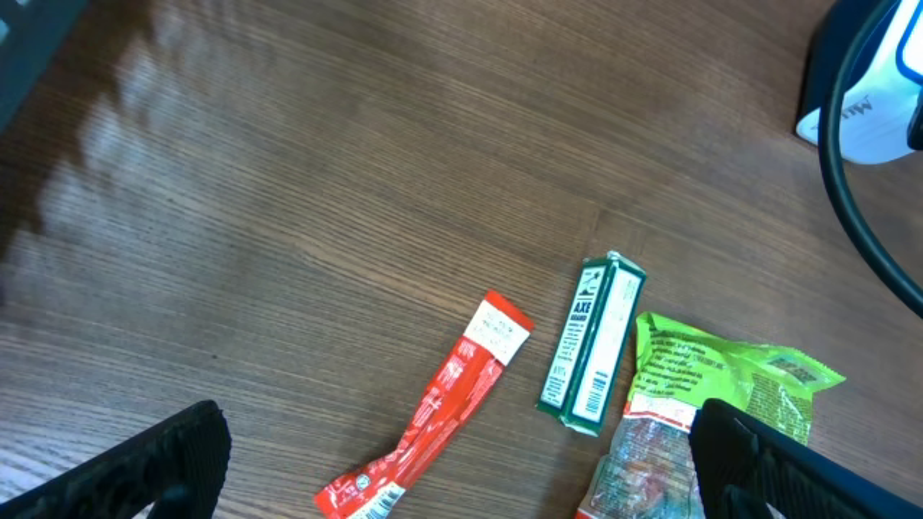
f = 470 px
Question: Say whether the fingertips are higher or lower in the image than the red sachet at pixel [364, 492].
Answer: higher

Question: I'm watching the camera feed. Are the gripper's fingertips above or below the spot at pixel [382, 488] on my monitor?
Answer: above

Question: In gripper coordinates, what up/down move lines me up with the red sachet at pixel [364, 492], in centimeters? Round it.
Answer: down 14 cm

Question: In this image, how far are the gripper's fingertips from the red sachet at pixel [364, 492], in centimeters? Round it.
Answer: around 17 cm

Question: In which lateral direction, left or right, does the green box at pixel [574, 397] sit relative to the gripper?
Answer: right

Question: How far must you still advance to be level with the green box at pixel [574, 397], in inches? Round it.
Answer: around 5 in

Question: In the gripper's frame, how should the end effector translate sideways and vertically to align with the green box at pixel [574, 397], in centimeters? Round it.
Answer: right 6 cm; down 10 cm

